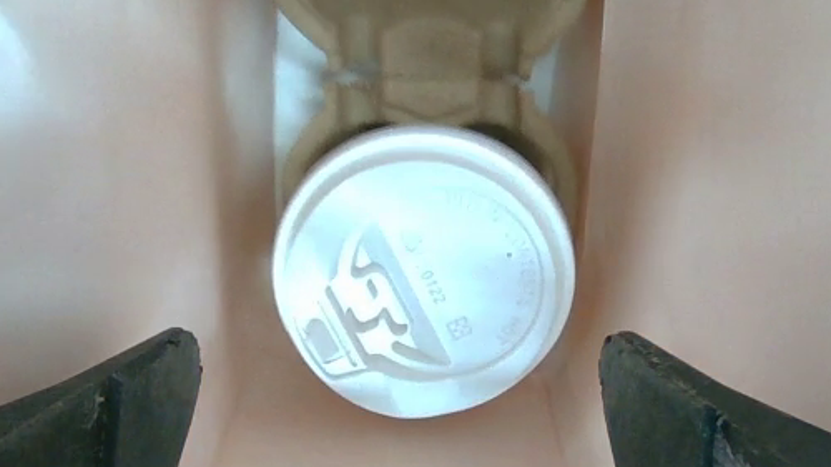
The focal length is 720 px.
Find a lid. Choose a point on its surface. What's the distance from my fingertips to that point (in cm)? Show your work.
Where the fingertips would meet: at (395, 345), depth ≈ 14.9 cm
Lid: at (424, 248), depth ≈ 20.1 cm
Forward = object depth − fingertip depth = 20.1 − 14.9 = 5.2 cm
Right of the fingertips ≈ 0.5 cm
Down from the fingertips ≈ -2.1 cm
Distance = √(forward² + right² + down²) = √(5.2² + 0.5² + (-2.1)²) = 5.6 cm
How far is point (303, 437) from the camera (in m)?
0.233
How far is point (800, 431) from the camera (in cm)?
9.2
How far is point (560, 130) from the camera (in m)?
0.251
